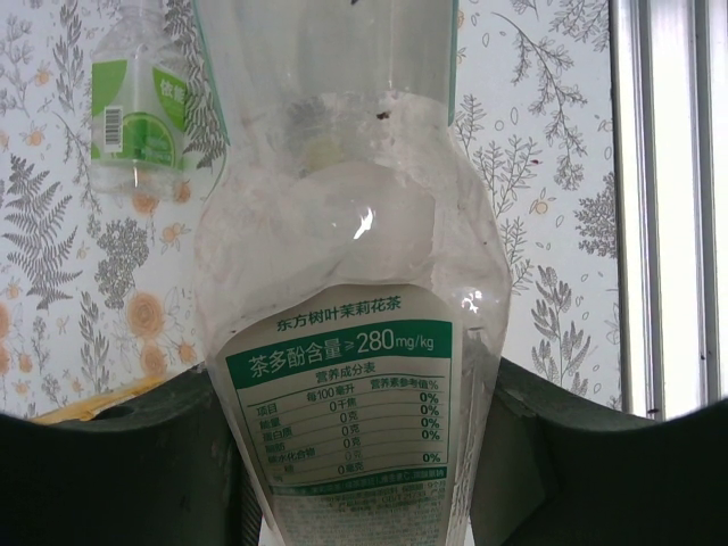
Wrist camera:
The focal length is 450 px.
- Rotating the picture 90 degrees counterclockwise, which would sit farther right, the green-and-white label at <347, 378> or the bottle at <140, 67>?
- The green-and-white label.
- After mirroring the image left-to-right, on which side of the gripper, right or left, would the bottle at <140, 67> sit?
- Right.
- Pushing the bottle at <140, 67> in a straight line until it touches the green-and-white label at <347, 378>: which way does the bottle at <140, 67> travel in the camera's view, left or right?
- Right.
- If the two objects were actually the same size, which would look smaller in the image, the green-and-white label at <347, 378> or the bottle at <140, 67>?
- The bottle.
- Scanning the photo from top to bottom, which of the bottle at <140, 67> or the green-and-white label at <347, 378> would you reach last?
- The green-and-white label.
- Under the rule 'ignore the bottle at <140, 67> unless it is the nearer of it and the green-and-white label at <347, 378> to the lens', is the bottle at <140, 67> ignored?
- Yes.
